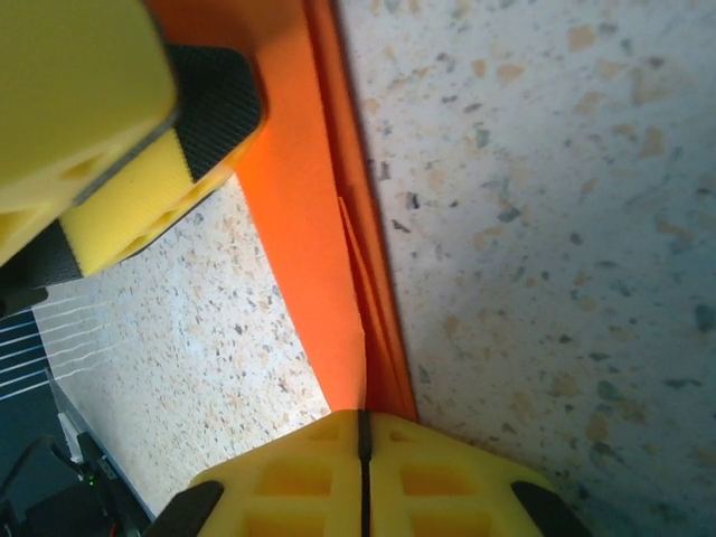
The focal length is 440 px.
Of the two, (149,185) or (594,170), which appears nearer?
(594,170)

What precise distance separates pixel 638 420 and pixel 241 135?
3.31 inches

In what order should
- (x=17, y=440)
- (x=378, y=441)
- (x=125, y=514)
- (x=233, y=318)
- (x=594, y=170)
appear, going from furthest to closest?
1. (x=17, y=440)
2. (x=125, y=514)
3. (x=233, y=318)
4. (x=378, y=441)
5. (x=594, y=170)

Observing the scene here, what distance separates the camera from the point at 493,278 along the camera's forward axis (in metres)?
0.068

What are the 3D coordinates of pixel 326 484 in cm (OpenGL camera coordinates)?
(-0.5, -3.4, -7.0)

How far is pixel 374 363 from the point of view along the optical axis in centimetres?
8.9

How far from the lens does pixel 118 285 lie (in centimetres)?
22.6

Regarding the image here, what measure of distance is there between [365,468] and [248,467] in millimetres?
18

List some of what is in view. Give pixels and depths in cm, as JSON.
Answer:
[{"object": "paper", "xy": [297, 200], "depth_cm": 9.3}]

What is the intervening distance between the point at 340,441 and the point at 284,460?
1.1 cm

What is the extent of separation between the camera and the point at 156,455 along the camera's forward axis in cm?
26.8

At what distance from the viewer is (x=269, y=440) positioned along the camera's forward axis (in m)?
0.143

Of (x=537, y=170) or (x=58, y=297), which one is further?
(x=58, y=297)

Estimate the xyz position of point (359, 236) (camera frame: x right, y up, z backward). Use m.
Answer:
(0.000, 0.007, -0.083)

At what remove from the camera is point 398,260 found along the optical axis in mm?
81

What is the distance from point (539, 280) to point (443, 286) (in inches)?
0.67

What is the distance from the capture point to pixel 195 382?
18.0 centimetres

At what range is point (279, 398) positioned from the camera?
13.0cm
